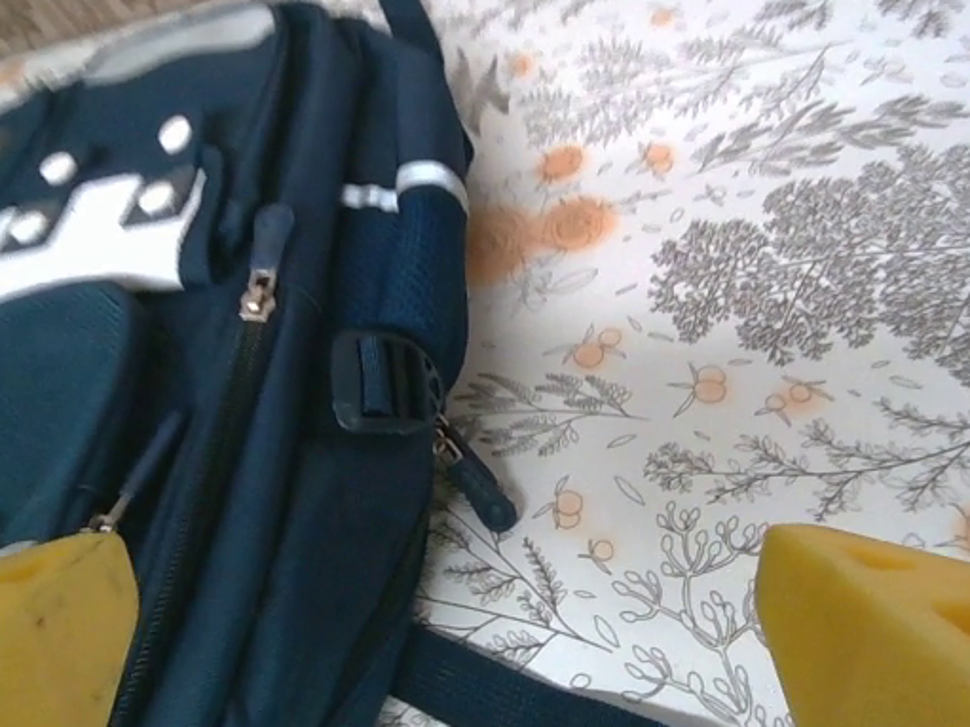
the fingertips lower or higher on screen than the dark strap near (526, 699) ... Higher.
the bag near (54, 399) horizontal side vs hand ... Left.
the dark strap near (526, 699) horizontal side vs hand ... Right.
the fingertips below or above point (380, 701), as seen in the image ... Above.
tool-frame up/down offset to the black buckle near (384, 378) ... 5.2 cm down.
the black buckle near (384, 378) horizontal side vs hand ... Left.
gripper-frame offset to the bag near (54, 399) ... 11.5 cm left, 5.4 cm down, 11.7 cm forward.
